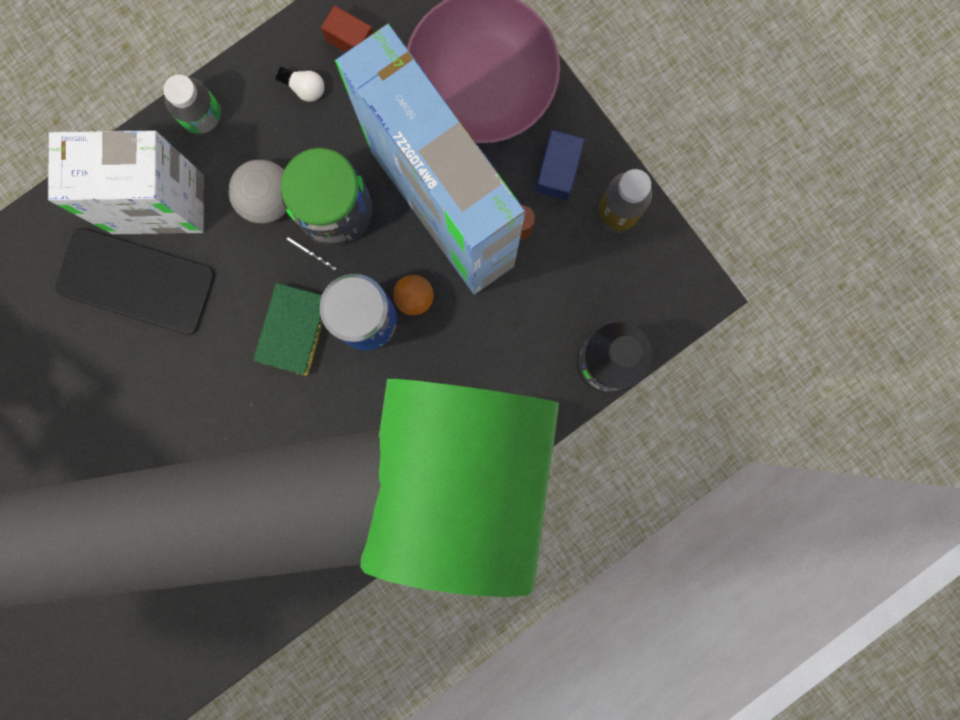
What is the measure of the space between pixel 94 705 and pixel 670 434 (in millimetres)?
984

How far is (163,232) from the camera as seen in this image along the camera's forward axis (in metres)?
1.122

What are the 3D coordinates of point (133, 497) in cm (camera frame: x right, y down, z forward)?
(-17.0, 6.7, 50.7)

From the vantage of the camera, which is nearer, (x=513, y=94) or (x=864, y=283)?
(x=513, y=94)

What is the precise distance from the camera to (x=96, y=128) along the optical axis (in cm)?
175.0

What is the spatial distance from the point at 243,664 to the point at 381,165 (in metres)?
0.554

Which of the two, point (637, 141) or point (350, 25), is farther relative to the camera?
point (637, 141)

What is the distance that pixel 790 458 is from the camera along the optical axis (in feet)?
5.619

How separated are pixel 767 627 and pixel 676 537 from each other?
0.602 meters

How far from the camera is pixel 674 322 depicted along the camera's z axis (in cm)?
112.1

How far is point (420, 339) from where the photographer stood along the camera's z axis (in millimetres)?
1120

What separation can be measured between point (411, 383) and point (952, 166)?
157.3 cm

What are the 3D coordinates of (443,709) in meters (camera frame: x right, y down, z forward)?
(-0.056, 0.532, 1.574)

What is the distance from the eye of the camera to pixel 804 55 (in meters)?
1.758

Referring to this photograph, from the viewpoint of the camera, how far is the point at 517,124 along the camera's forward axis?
43.83 inches

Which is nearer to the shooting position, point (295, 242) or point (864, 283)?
point (295, 242)

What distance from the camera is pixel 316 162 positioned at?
1016 millimetres
